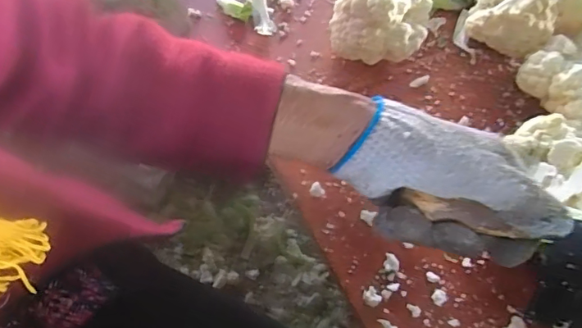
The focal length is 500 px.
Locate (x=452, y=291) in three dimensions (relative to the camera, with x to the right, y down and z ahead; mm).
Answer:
(125, 102, 414)

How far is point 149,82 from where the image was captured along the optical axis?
1.049 feet

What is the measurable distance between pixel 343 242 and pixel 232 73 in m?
0.171

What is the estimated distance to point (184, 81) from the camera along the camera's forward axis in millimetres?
324

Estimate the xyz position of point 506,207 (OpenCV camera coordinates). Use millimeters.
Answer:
(125, 27, 319)

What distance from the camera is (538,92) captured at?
1.586ft

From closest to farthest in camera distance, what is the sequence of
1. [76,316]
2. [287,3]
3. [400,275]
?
[76,316]
[400,275]
[287,3]

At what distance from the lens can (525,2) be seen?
507mm

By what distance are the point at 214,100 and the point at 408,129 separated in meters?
0.122

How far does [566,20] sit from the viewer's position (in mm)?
527

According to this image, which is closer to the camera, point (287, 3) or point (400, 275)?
point (400, 275)

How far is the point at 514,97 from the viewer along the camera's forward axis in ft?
1.705

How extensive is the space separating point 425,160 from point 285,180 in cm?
15.1

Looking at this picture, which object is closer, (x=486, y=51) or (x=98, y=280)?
(x=98, y=280)

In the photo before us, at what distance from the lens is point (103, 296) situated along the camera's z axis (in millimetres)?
299

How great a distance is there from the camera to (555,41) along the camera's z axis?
50.5 cm

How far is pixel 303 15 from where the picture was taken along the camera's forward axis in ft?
1.776

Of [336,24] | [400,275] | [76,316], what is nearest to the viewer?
[76,316]

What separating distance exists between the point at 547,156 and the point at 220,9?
32.5 cm

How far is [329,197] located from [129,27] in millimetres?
214

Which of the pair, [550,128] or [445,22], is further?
[445,22]

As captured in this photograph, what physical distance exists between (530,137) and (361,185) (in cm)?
15.7

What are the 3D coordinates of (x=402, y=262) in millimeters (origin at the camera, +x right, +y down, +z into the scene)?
(88, 80, 418)
